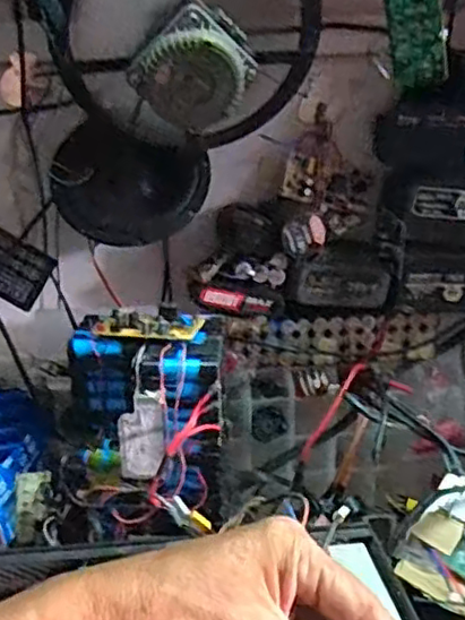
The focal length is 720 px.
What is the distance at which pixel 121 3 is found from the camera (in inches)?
23.93

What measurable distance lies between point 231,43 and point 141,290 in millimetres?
342

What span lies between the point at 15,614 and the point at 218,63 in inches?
17.21

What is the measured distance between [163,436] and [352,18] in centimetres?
50.5

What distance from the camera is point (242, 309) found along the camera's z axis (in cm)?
79.7

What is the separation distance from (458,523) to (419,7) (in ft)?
1.514

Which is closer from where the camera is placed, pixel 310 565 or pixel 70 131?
pixel 310 565

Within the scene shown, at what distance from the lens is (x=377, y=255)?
0.781m

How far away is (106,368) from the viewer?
26.09 inches

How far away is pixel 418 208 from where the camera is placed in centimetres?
78.2

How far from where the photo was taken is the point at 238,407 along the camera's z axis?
80.8 cm

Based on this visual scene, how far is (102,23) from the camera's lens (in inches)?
24.18

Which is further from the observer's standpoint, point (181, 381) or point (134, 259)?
point (134, 259)

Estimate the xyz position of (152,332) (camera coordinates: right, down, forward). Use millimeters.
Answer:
(-73, 20, 651)

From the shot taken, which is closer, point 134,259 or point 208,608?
point 208,608

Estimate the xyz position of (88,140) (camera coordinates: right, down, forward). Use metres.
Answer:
(-0.148, -0.173, 0.743)

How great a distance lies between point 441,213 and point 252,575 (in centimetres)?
57.5

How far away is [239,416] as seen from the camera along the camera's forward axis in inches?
31.96

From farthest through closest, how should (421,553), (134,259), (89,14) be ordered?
(134,259) → (421,553) → (89,14)

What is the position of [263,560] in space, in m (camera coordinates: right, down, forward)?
(0.013, 0.109, 0.309)

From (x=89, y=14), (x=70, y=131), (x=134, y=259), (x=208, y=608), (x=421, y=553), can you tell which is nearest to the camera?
(x=208, y=608)

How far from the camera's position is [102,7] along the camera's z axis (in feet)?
1.989

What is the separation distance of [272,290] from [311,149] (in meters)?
0.157
